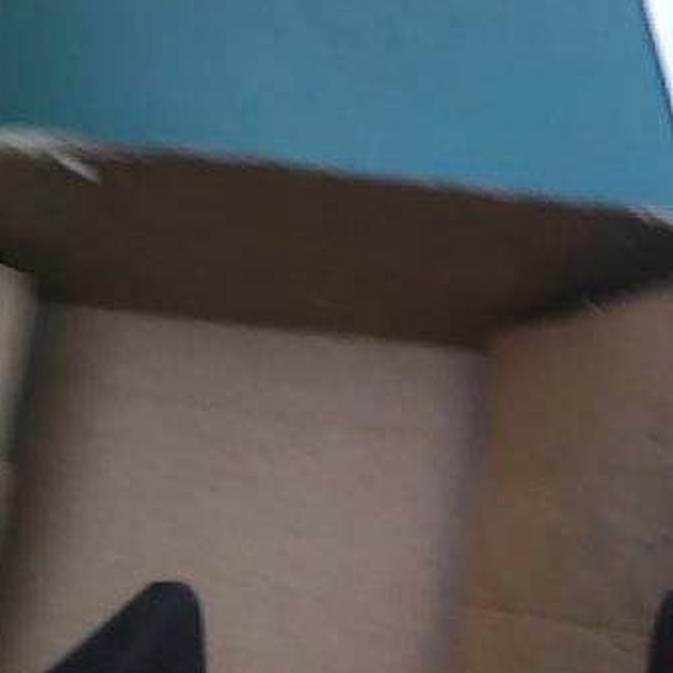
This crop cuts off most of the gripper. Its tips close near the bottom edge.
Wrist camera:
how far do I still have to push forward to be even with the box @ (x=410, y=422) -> 18 centimeters
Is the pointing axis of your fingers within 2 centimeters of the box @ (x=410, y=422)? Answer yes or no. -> no
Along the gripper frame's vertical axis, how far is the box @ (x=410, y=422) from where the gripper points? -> down: 4 centimeters
